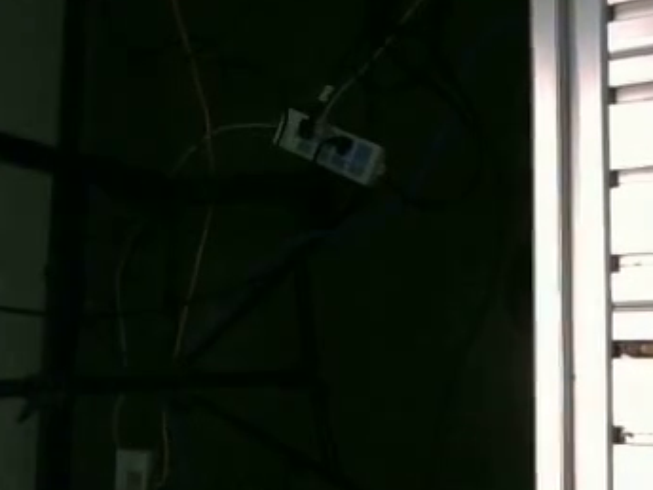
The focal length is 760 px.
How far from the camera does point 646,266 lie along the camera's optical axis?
0.306 metres

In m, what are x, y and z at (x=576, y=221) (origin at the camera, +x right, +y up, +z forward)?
(0.109, 0.011, 0.321)

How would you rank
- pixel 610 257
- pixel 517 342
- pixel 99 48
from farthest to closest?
pixel 99 48, pixel 517 342, pixel 610 257

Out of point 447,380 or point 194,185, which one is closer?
point 447,380

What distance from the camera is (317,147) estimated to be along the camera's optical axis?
1348mm

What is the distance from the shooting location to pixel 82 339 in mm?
1542

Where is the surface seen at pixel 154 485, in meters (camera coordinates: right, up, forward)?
(-0.318, -0.446, 1.405)

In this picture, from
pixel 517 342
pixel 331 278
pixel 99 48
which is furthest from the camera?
pixel 99 48

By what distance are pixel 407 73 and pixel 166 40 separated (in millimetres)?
530

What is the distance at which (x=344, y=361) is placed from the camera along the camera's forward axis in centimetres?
125.6

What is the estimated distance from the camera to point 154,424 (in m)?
1.426

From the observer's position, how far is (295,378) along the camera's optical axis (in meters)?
1.298

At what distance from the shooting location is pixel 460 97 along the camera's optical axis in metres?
1.230

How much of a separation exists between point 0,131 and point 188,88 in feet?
1.288

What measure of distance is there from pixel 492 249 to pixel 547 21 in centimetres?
84.4

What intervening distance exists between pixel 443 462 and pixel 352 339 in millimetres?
256

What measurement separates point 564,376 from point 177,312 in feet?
3.925

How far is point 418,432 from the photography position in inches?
46.13

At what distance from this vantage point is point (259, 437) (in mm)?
1315

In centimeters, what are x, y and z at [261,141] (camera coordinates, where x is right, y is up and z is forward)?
(-11.3, 18.3, 141.2)

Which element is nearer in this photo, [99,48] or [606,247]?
[606,247]

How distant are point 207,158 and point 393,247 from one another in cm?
42.7

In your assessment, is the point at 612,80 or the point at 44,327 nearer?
the point at 612,80
